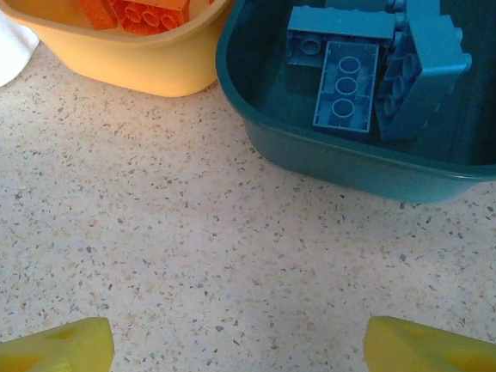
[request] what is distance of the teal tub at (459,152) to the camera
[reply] 0.200 meters
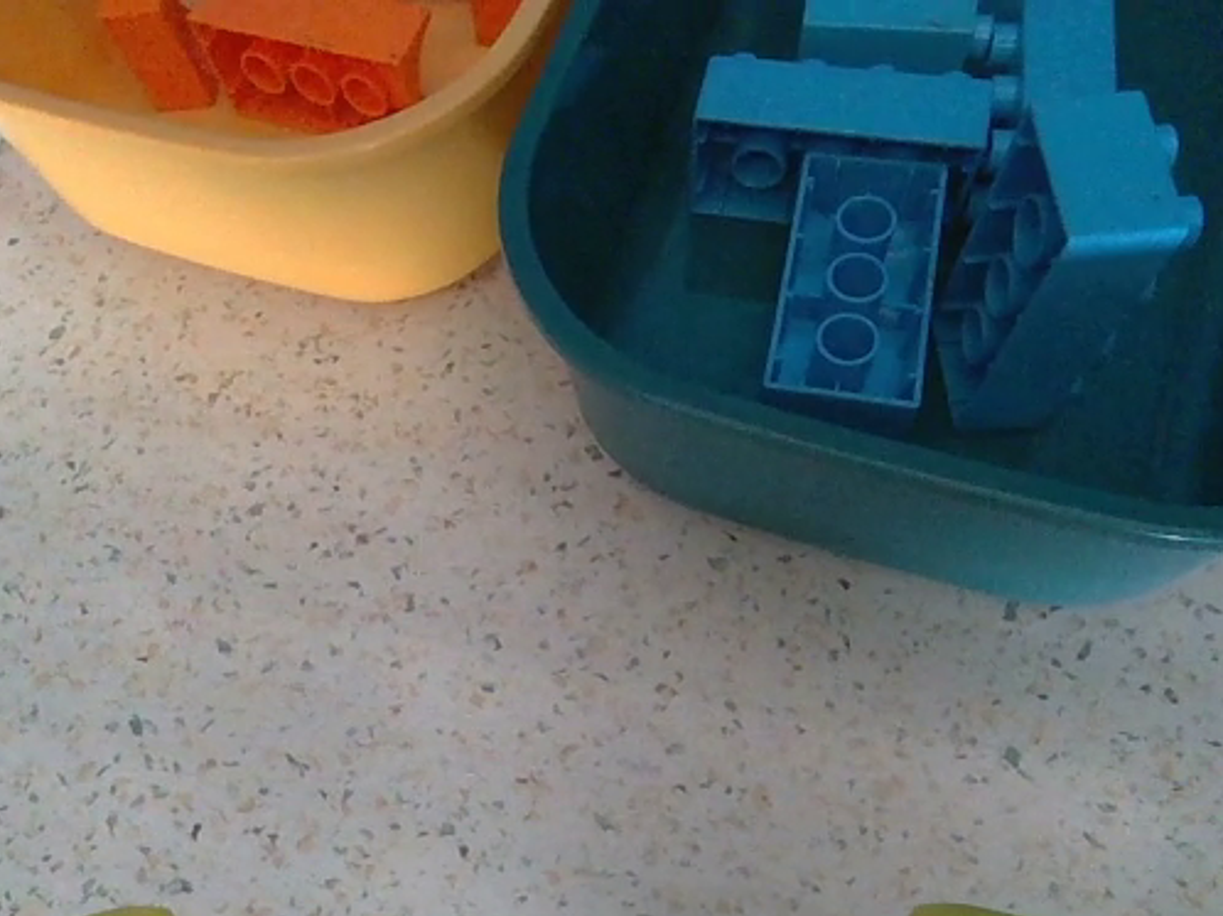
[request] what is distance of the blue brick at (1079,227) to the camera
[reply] 0.158 meters
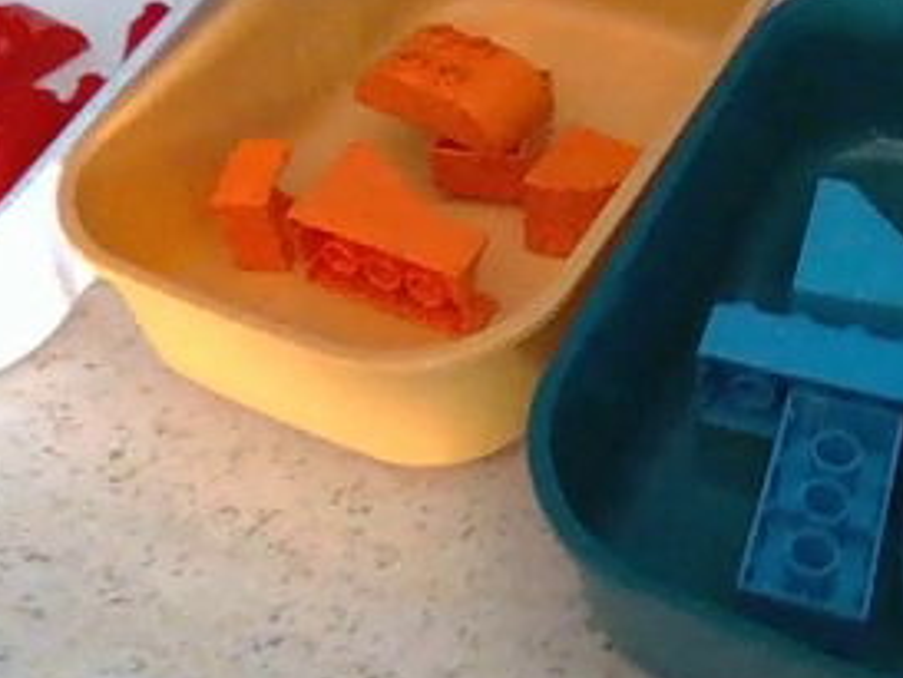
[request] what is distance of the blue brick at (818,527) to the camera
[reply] 0.329 meters
